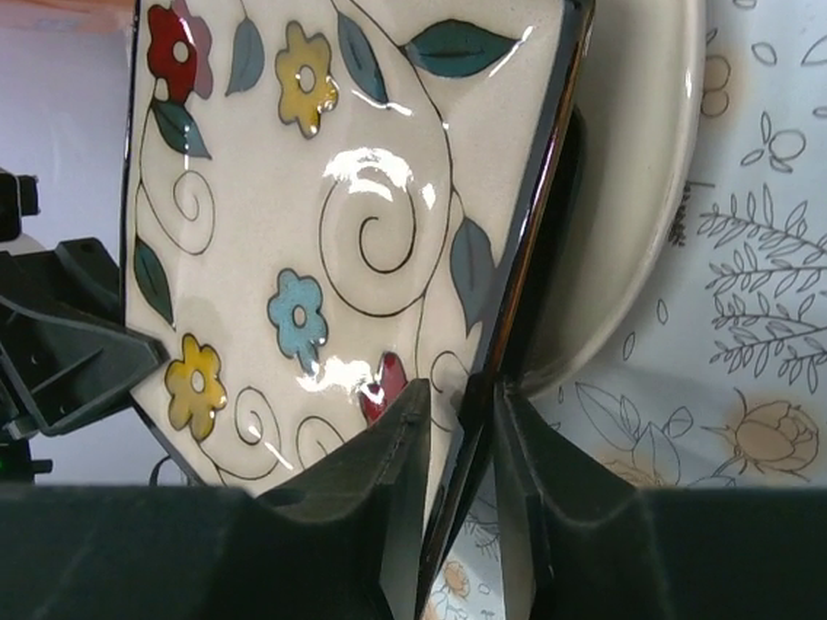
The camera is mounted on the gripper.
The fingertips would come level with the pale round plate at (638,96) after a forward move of 5 centimetres.
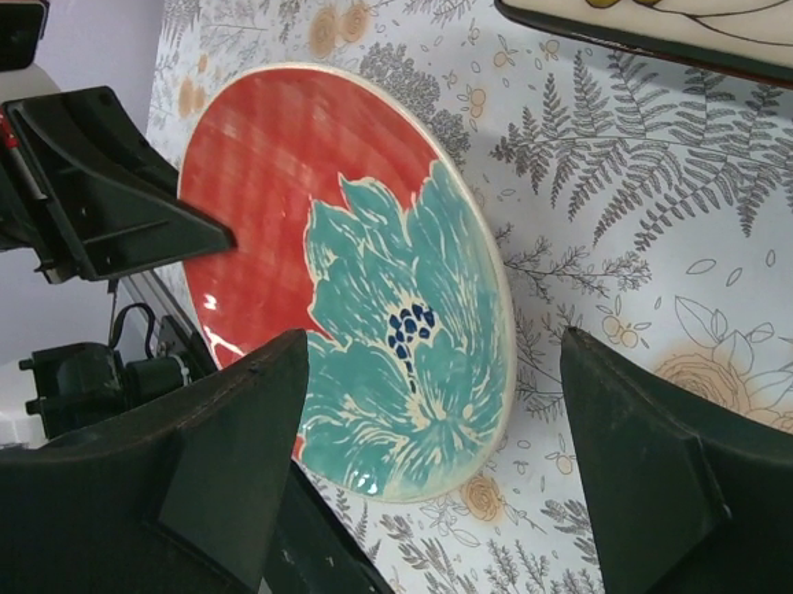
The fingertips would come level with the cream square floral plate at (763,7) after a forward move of 9 centimetres.
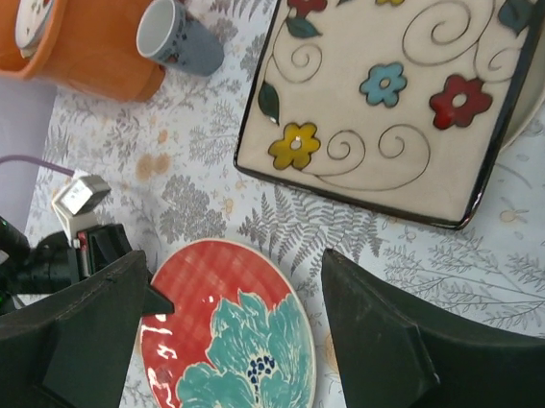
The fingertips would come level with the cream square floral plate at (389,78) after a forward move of 18 centimetres.
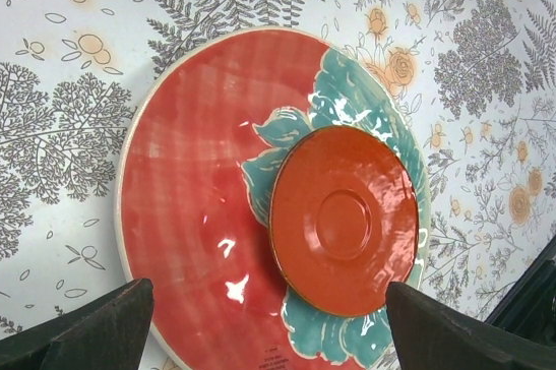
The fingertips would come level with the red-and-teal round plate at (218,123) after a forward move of 11 centimetres.
